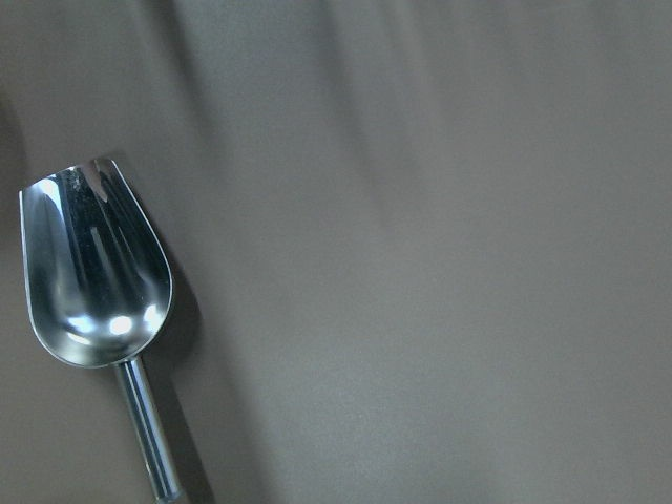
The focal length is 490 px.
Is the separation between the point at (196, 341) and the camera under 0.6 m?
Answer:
Yes.
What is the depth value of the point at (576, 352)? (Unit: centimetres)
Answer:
Roughly 37.4 cm.
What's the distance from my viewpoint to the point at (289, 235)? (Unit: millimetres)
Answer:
Roughly 363 mm.
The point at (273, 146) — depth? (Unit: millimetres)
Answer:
Roughly 360 mm.
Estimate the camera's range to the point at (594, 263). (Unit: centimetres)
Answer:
Roughly 37.2 cm.
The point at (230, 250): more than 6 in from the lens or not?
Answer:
Yes.
